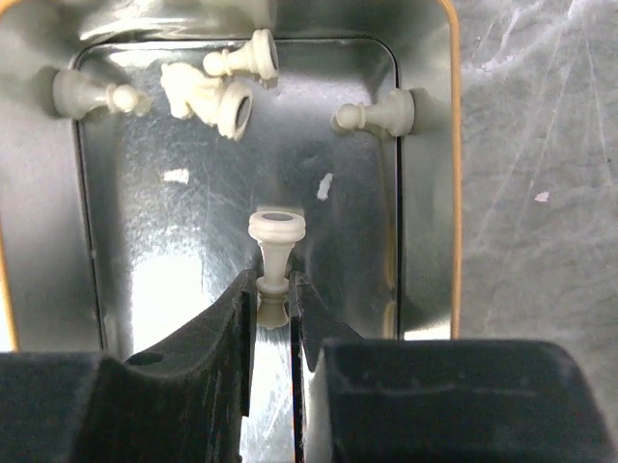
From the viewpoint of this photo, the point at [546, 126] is 6.4in away.
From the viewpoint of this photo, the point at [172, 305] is 6.2in away.
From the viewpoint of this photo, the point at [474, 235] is 6.6in away.
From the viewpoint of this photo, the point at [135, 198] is 5.9in away.
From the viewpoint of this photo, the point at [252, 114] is 5.9in away.
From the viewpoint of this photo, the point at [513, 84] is 6.3in away.
